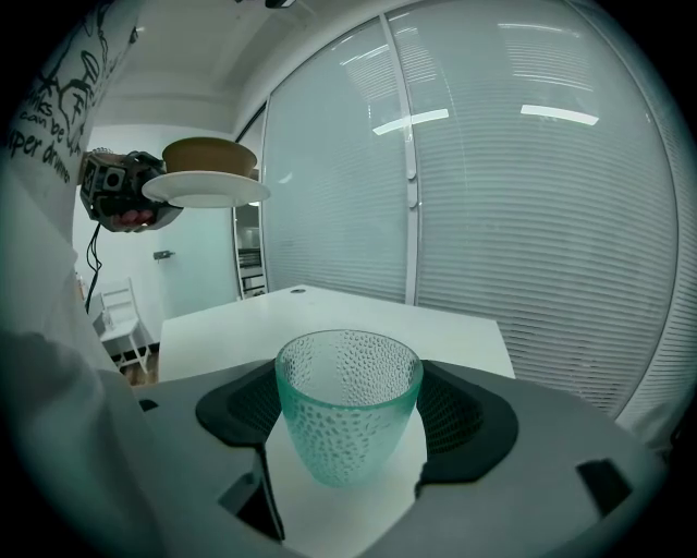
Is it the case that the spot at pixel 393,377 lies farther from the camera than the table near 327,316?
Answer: no
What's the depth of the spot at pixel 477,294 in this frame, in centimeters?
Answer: approximately 44.1 centimeters
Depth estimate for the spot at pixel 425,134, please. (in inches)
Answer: approximately 17.0 inches
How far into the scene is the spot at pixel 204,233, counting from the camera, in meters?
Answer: approximately 1.442 meters
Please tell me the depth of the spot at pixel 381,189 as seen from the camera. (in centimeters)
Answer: approximately 57.8 centimeters
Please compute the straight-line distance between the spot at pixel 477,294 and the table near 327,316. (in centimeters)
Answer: approximately 46.7 centimeters
